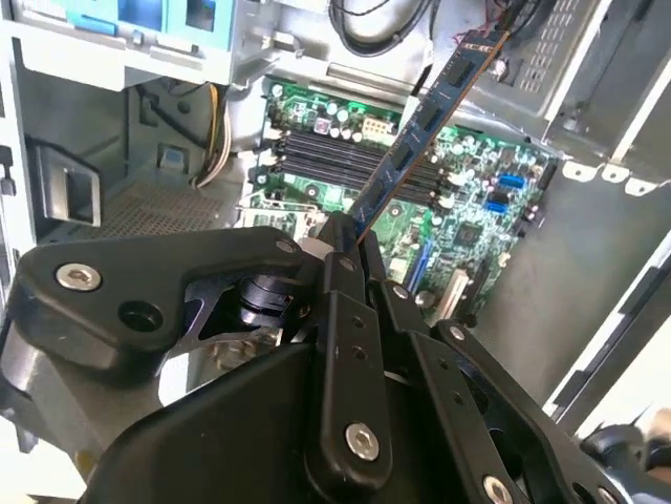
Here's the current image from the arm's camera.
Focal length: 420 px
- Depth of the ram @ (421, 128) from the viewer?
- 6 inches
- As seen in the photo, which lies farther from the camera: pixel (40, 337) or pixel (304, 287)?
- Pixel (304, 287)
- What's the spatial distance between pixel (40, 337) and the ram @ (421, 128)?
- 5 inches
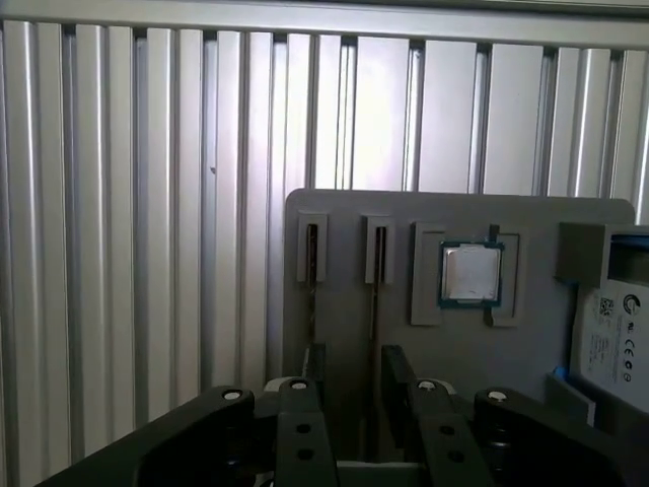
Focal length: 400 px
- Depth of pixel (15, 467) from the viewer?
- 10 inches
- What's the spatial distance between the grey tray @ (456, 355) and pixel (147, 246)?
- 8 inches
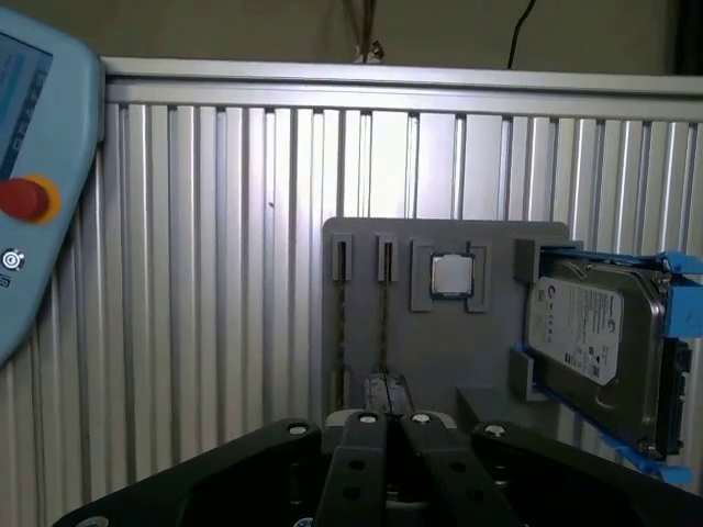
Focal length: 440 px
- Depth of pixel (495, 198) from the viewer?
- 14 inches
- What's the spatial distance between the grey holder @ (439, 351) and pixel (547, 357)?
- 3 inches
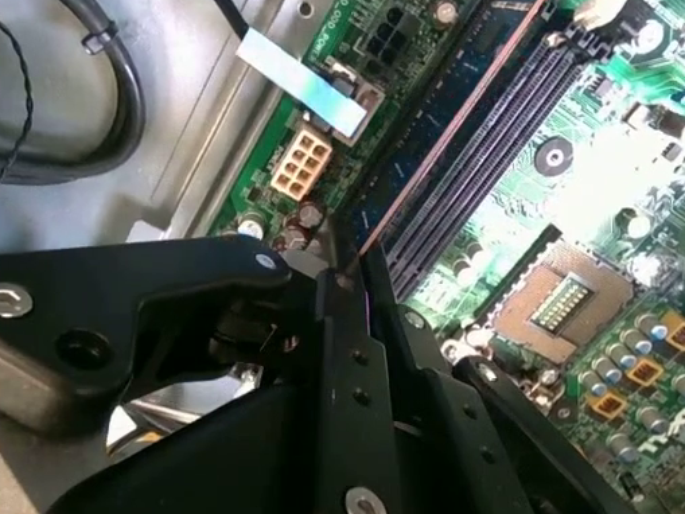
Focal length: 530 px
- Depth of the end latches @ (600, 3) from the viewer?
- 5 inches
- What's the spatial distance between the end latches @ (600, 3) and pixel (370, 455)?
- 5 inches
